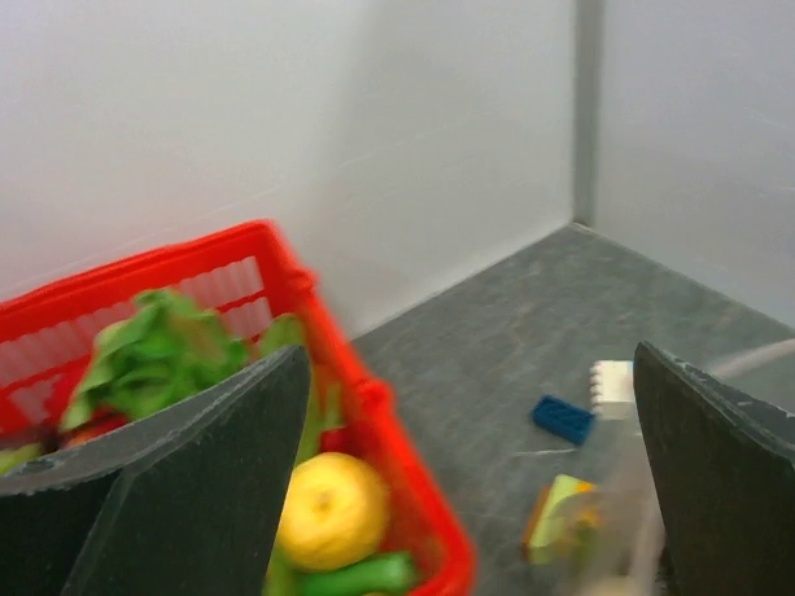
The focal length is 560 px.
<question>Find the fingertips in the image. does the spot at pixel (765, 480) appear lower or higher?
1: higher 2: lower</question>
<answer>2</answer>
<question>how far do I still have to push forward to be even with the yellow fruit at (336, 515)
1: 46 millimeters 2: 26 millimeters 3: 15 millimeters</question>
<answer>2</answer>
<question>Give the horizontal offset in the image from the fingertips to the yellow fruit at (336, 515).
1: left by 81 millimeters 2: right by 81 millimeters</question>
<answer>1</answer>
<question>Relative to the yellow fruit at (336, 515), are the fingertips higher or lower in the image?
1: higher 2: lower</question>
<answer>1</answer>
